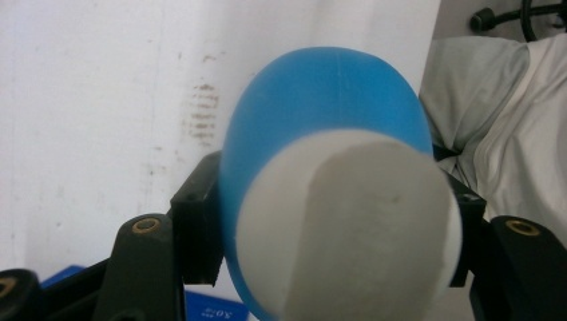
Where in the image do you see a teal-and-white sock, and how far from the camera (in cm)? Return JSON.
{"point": null, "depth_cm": null}
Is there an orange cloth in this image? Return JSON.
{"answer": false}
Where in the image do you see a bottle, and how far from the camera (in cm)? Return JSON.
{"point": [328, 121], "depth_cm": 7.3}
